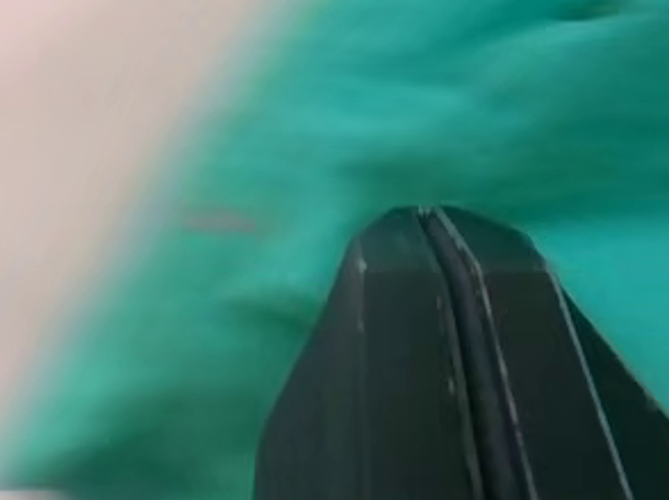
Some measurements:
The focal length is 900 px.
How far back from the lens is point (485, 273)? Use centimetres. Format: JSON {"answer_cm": 7.2}
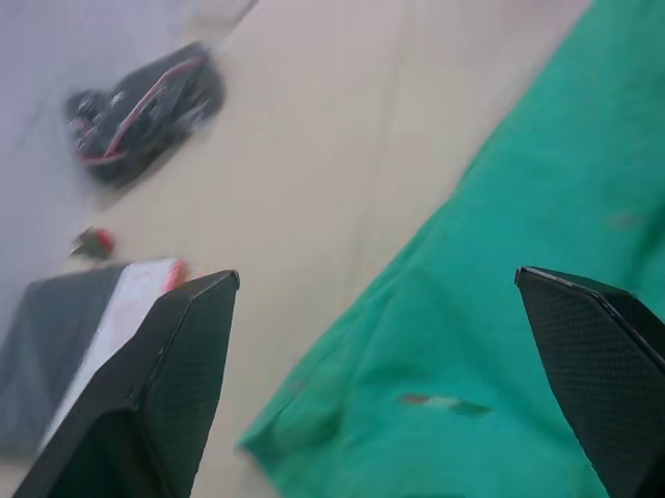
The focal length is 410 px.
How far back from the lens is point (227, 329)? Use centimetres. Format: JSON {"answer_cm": 9.7}
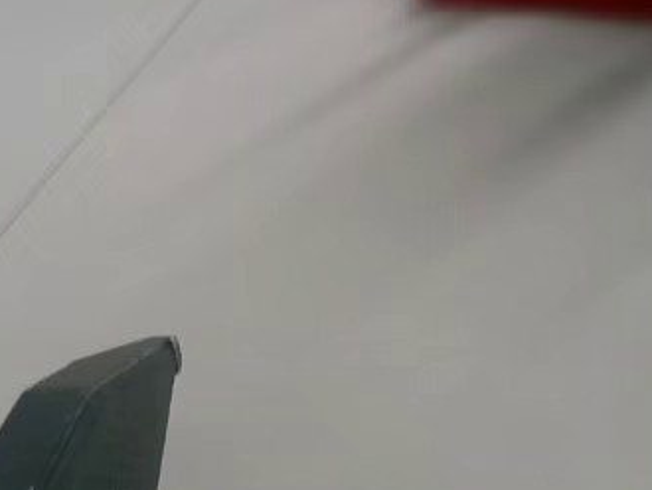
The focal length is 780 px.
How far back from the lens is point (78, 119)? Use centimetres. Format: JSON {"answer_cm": 39.4}
